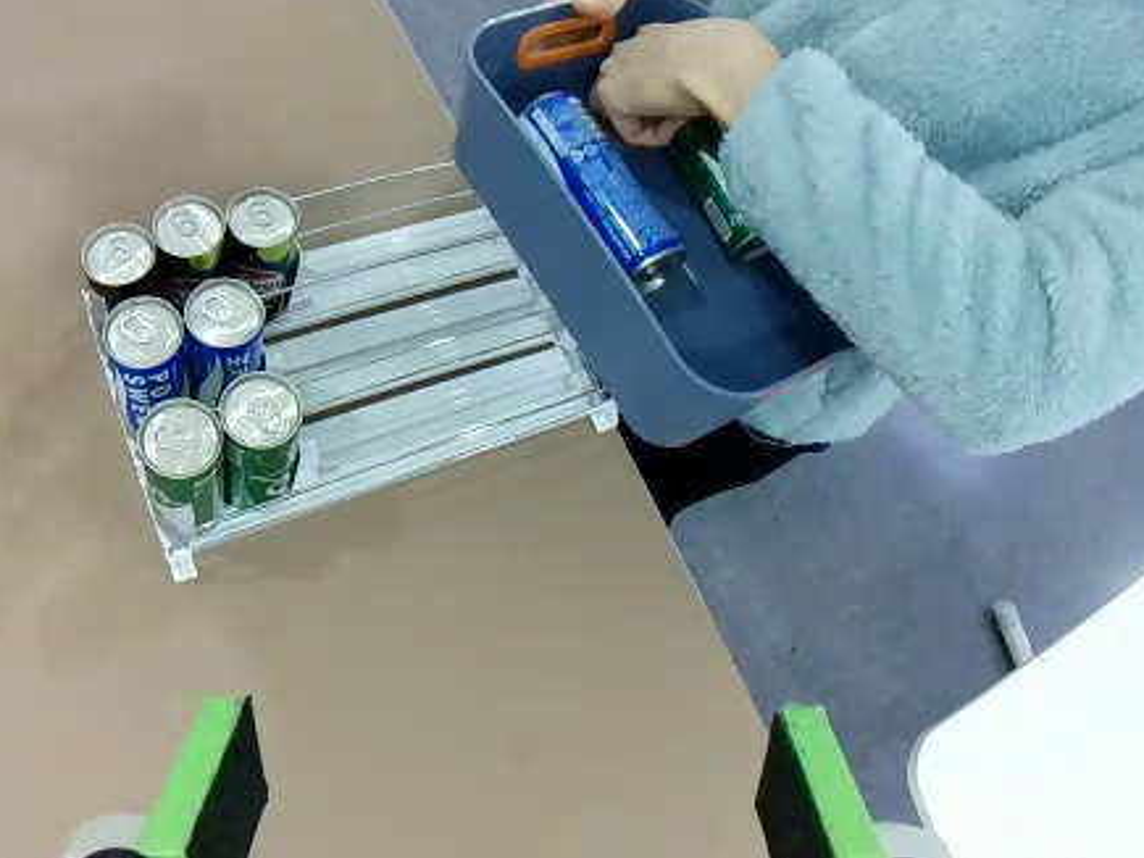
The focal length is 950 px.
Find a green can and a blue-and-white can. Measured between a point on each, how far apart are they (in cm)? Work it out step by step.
Green can: pixel (261, 409), depth: about 57.2 cm
Blue-and-white can: pixel (224, 311), depth: about 58.8 cm
Gap in the image plane: about 7.1 cm
Depth gap = 58.8 - 57.2 = 1.6 cm
Distance = sqrt(gap in the image plane^2 + depth gap^2) = sqrt(7.1^2 + 1.6^2) = 7.3 cm
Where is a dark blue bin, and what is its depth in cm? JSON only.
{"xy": [721, 306], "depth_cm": 67.2}
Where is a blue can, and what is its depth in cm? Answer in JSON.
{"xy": [143, 330], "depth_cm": 56.9}
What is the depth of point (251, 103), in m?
0.825
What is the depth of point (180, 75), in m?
0.819
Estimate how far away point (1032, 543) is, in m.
2.009
